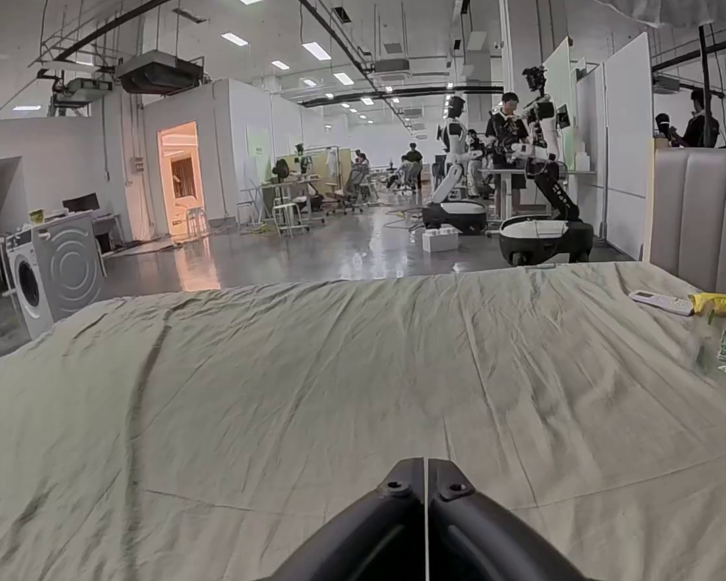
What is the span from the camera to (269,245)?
503.8 centimetres

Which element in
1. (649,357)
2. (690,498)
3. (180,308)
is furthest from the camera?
(180,308)

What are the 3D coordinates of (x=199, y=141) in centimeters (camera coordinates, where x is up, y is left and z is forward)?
(294.5, 336.9, 674.8)

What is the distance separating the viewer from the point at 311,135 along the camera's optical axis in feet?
23.592

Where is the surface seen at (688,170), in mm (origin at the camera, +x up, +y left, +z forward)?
(312, -779, 638)

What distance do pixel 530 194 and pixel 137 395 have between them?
497.6cm

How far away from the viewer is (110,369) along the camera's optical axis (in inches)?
25.86

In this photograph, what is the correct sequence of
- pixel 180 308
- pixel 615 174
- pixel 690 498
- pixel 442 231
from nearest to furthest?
pixel 690 498 < pixel 180 308 < pixel 615 174 < pixel 442 231

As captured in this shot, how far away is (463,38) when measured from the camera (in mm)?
6067

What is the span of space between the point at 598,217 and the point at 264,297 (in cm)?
336.5

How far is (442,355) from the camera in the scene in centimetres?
57.6

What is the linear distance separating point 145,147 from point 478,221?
23.057ft

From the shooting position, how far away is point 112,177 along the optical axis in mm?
6376

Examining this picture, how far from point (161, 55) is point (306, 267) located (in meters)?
5.331

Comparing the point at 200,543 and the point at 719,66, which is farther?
the point at 719,66

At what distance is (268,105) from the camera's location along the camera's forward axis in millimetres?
7346

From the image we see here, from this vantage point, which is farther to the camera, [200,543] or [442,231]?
[442,231]

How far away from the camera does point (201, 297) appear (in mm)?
1051

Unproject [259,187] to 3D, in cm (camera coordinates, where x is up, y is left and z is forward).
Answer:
(197.8, 203.4, 691.2)

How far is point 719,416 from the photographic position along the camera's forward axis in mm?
294

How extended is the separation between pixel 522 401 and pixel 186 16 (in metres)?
8.183

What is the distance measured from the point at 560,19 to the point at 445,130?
3.595 metres

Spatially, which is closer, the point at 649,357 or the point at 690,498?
the point at 690,498
